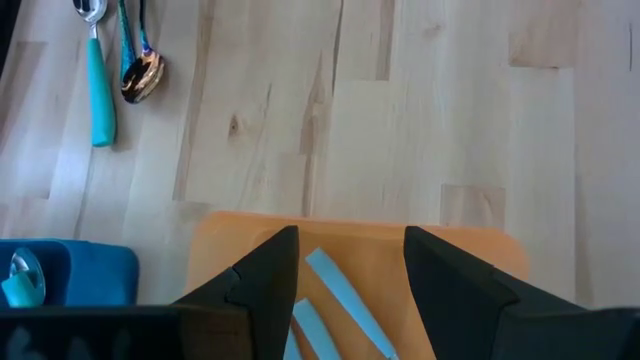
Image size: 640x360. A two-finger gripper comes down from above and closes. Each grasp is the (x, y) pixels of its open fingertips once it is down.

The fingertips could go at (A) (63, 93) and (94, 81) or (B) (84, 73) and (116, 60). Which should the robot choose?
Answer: B

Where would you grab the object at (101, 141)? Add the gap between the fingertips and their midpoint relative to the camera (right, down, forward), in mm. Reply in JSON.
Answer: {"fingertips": [[87, 97], [121, 92]], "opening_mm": 38, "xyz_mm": [-208, -84, 306]}

